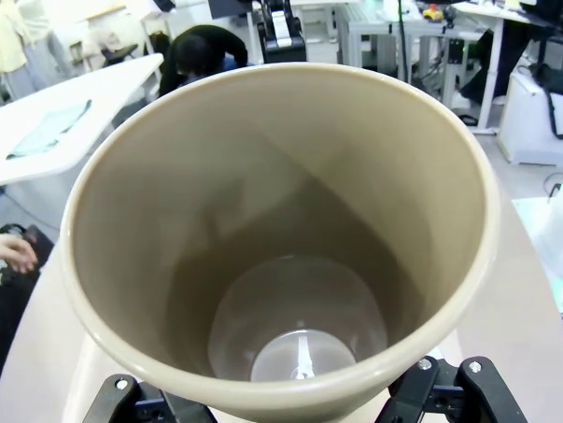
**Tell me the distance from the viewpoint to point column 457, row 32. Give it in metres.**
1.37 m.

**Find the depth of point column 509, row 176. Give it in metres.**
1.58 m.

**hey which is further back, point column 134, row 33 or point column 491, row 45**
Point column 134, row 33.

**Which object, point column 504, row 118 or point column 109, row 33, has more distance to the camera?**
Point column 109, row 33.

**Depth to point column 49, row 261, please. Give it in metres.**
0.38 m.

